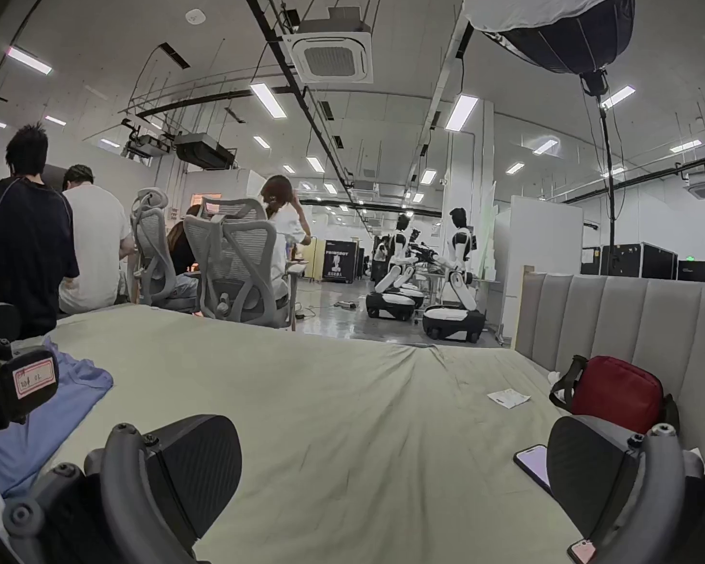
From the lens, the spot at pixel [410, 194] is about 7.5 m away.
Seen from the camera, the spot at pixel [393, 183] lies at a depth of 7.7 m.
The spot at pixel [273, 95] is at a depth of 3.8 m.
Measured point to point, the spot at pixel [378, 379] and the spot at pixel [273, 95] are 4.7 m apart.
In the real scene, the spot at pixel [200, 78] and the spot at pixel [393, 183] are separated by 6.0 m, point to point.
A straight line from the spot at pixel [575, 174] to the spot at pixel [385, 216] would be 5.6 m long.
